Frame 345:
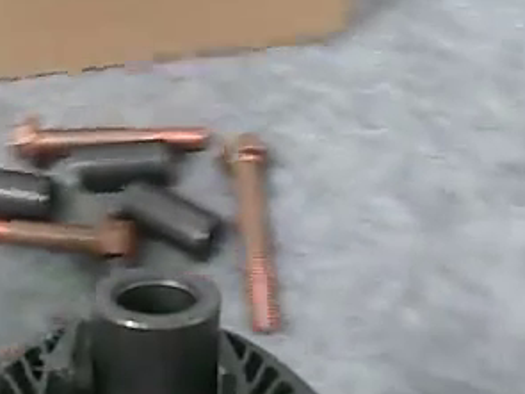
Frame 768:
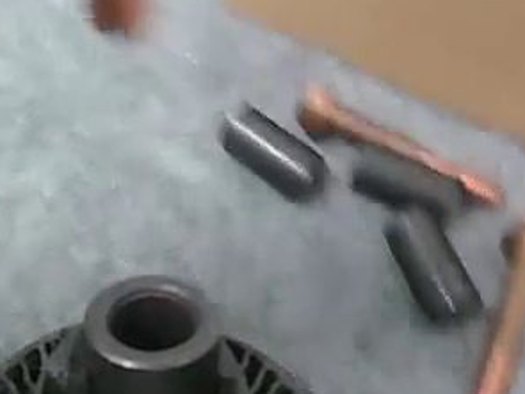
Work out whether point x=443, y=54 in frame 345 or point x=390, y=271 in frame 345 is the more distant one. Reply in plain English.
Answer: Point x=443, y=54 in frame 345 lies farther out.
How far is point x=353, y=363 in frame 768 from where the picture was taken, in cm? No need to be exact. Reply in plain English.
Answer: About 25 cm from the camera.
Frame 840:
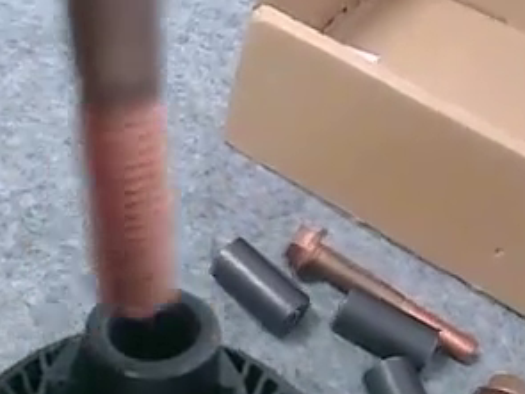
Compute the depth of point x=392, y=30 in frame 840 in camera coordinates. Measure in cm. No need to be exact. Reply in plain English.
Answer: Looks like 42 cm.
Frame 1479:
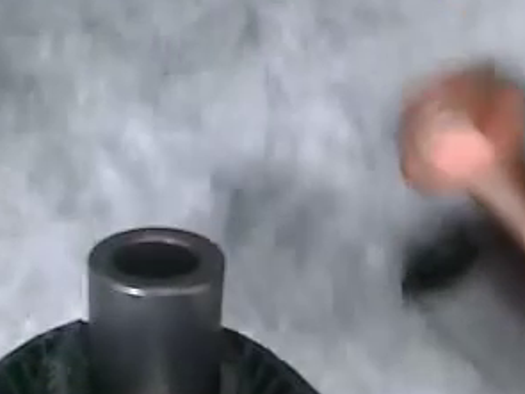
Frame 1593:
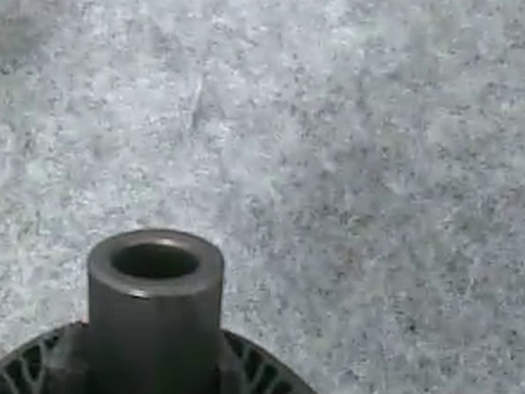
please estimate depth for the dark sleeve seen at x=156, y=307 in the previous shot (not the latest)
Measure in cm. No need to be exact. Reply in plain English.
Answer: I'd estimate 11 cm.
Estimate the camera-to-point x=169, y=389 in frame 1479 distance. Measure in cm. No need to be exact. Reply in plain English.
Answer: Around 11 cm.
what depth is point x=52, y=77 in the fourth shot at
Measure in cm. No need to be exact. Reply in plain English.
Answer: Around 12 cm.
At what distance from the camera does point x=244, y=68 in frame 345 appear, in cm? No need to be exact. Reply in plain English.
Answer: It's 34 cm away.
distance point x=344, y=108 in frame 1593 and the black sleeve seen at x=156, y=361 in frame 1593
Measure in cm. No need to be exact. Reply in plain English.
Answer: Around 13 cm, point to point.
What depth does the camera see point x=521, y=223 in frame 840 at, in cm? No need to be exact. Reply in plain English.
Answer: The depth is 28 cm.
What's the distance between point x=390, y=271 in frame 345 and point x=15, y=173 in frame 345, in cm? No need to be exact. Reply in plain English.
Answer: They're about 14 cm apart.
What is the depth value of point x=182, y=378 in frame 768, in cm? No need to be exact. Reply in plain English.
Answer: 11 cm from the camera.
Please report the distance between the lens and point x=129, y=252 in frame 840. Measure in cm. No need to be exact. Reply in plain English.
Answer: Around 11 cm.
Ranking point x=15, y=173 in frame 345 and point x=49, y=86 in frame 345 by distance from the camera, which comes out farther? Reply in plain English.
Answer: It's point x=49, y=86 in frame 345.
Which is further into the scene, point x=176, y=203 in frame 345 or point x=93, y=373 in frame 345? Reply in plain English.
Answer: I think point x=176, y=203 in frame 345.
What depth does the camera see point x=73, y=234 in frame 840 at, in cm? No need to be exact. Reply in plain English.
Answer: About 29 cm.
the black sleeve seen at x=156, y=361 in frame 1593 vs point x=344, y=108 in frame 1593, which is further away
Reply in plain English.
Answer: Point x=344, y=108 in frame 1593 lies farther out.
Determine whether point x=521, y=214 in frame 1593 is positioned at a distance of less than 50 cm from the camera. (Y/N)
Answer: Y
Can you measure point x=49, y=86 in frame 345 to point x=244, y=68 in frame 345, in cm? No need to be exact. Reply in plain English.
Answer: Roughly 8 cm in a straight line.
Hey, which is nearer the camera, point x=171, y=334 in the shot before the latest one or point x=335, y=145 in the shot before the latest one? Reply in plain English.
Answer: Point x=171, y=334 in the shot before the latest one, by the look of it.
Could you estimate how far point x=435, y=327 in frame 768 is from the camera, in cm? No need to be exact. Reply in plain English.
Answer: Point x=435, y=327 in frame 768 sits about 26 cm away.
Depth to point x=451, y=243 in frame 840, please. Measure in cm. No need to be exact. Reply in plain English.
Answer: About 30 cm.
